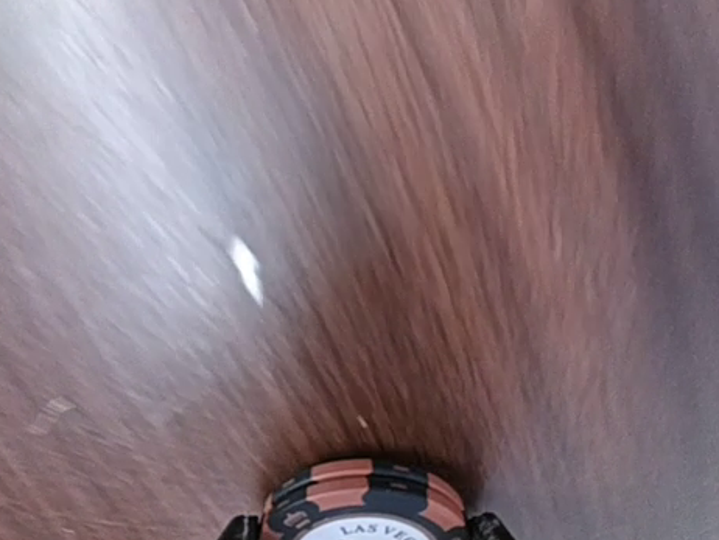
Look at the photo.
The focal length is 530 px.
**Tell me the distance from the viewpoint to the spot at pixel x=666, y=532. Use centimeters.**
10.1 centimeters

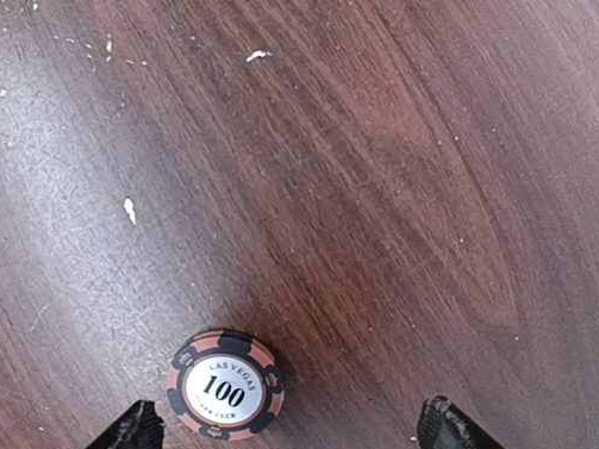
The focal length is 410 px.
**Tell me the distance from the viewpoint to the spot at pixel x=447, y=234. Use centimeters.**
13.5 centimeters

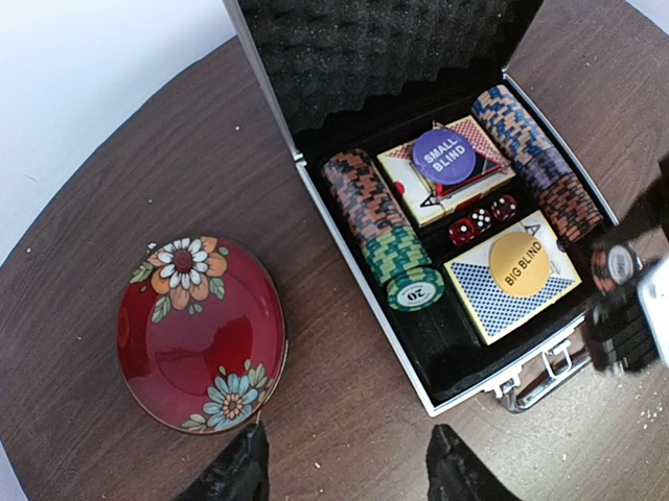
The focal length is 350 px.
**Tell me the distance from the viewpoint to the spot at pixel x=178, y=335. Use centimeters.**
26.1 centimeters

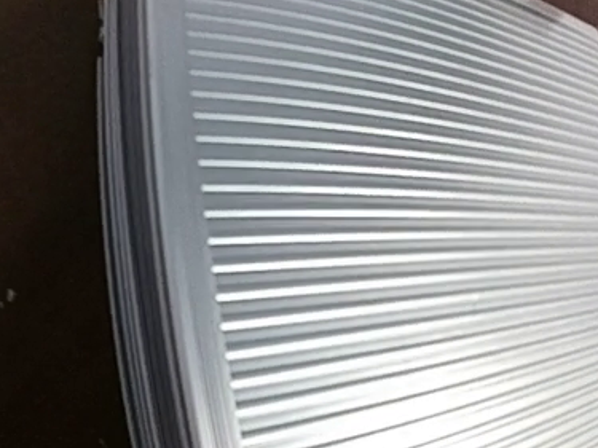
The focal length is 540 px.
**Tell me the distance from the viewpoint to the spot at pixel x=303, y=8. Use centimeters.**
12.2 centimeters

